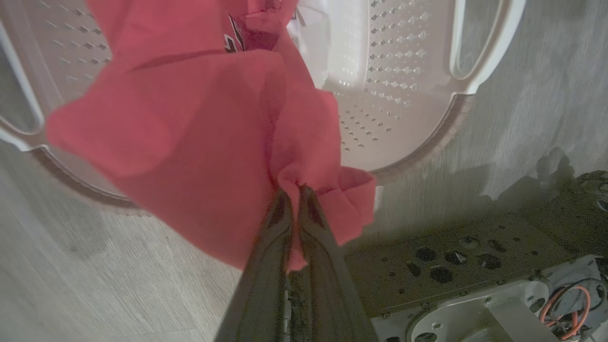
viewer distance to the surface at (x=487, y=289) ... 28.8 cm
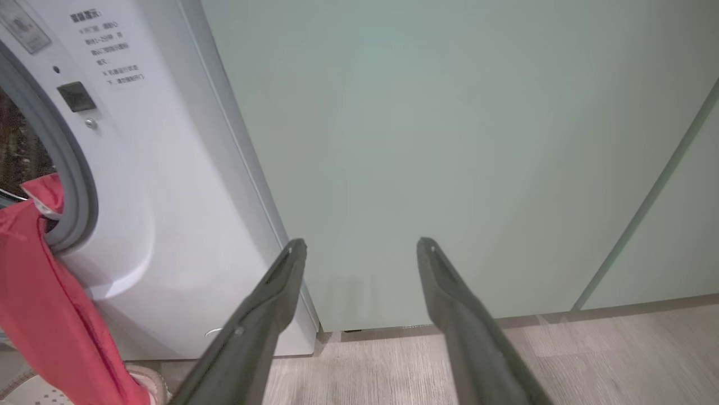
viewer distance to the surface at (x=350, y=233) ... 33.1 cm
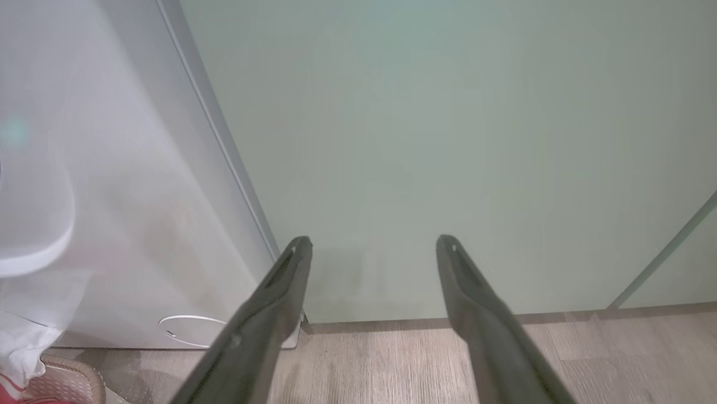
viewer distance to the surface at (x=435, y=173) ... 25.5 cm
